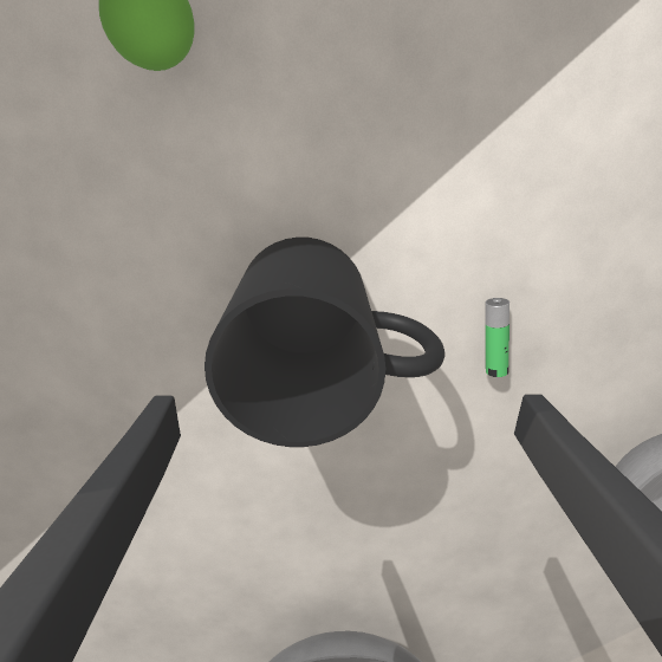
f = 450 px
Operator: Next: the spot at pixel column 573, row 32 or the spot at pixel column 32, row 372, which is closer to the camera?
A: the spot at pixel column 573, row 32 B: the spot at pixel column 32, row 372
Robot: A: the spot at pixel column 573, row 32
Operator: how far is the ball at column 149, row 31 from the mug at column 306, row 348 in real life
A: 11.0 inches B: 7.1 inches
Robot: B: 7.1 inches
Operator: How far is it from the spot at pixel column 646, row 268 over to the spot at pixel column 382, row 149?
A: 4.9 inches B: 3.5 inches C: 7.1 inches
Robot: C: 7.1 inches
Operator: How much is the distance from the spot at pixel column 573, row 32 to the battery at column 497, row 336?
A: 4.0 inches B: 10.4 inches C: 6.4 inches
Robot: C: 6.4 inches
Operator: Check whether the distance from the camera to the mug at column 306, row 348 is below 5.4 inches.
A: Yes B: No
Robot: B: No
